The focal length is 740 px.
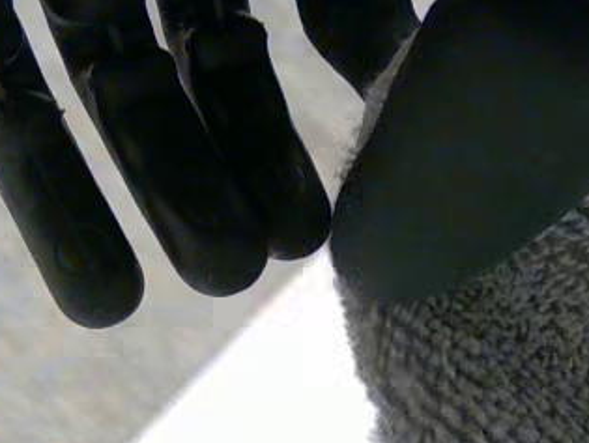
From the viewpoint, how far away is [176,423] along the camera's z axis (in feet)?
1.977

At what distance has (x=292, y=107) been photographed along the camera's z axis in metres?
0.712

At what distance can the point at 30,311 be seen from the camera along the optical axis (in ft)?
2.078

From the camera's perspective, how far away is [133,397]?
65.2 centimetres

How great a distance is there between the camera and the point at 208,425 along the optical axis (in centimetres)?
53.9

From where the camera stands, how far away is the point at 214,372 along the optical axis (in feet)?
2.098
